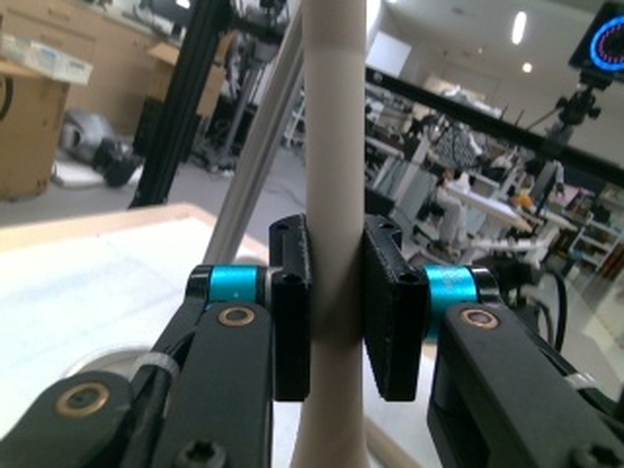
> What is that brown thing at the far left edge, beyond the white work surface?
A cardboard box
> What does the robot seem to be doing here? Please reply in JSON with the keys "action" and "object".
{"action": "gripping", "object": "long beige rod"}
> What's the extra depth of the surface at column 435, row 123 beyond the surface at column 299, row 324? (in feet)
About 10 feet.
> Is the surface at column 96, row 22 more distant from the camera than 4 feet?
yes
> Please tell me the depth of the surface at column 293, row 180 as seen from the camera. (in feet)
Somewhere near 13 feet.
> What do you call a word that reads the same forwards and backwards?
A palindrome
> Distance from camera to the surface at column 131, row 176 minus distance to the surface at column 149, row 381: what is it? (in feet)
7 feet farther.
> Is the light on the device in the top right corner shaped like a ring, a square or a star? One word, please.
Ring
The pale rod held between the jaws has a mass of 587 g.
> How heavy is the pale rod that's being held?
The pale rod has a mass of 587 g.
